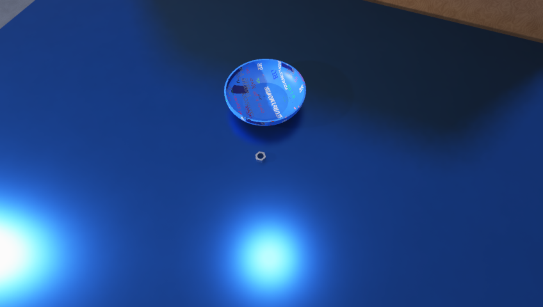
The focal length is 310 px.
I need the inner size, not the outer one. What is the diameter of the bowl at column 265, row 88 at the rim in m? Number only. 0.14
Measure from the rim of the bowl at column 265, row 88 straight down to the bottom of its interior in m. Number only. 0.03
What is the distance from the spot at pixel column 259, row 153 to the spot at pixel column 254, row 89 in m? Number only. 0.14
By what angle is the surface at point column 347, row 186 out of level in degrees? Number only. 0
